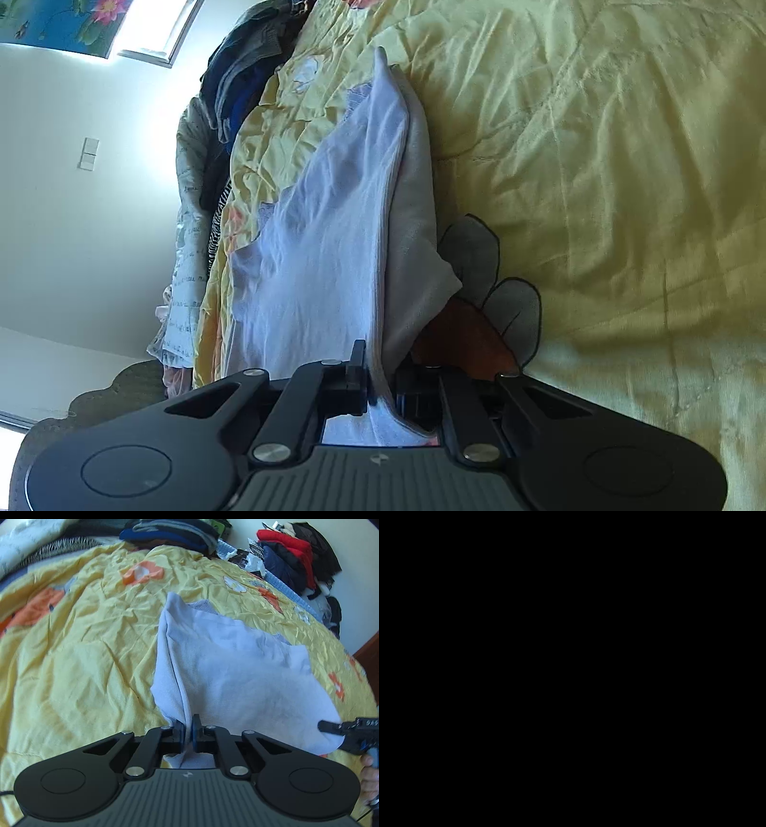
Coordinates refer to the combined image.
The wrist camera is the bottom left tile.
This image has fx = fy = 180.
(1) Pick the nearer of the point at 306,619 and the yellow flowered bedspread near 78,651.
Solution: yellow flowered bedspread near 78,651
(2) Compute the depth of the point at 66,584 in camera coordinates. Measure in cm. Round it. Number only.
Solution: 24
(3) Which sits closer to the camera, the point at 139,761 or the point at 268,571, in this frame?
Solution: point at 139,761
(4) Distance from camera to the point at 110,793: does it exceed 2.4 cm?
Solution: Yep
(5) Of the point at 334,689 and the point at 116,658, which lies nearer to the camera?
Solution: point at 116,658
